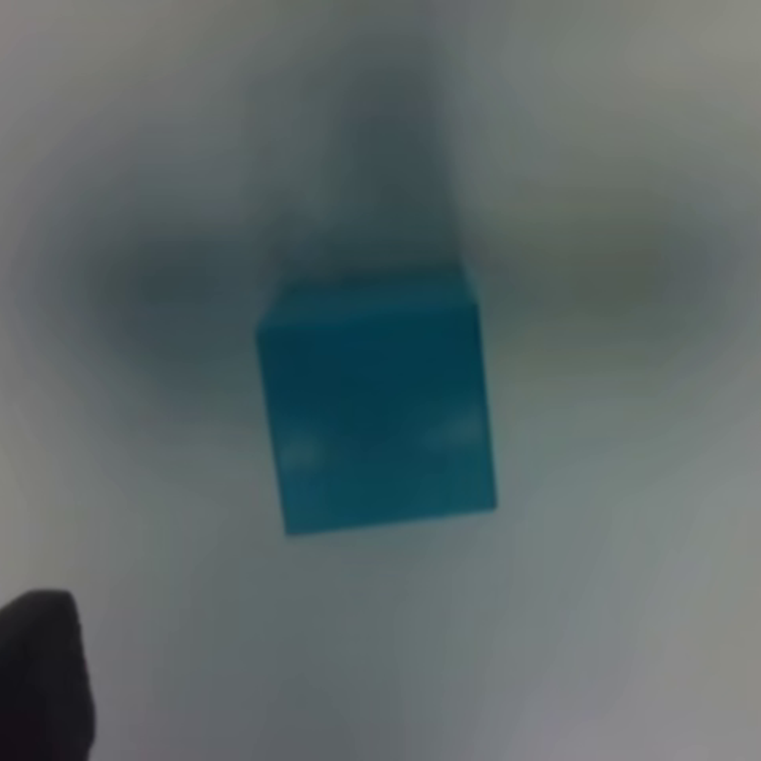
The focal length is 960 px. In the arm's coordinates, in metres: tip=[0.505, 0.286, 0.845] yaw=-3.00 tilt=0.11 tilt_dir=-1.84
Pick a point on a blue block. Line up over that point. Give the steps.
Blue block: pixel (373, 368)
Going straight down, the gripper lands at: (455, 459)
Offset right in the picture ≈ -0.014 m
Offset up in the picture ≈ 0.017 m
Picture right, in the arm's axes = (cos(yaw), sin(yaw)) = (cos(-3.00), sin(-3.00)) = (-0.990, -0.141)
Picture up, in the arm's axes = (-sin(yaw), cos(yaw)) = (0.141, -0.990)
Move = offset right * picture right + offset up * picture up = -0.014 * (-0.990, -0.141) + 0.017 * (0.141, -0.990) = (0.016, -0.015) m
Target = tip + move = (0.505, 0.286) + (0.016, -0.015) = (0.521, 0.271) m
Length of the move = sqrt(0.016^2 + (-0.015)^2) = 0.022 m
Lined up already (within 0.02 m)? 0.022 >= 0.02, so no
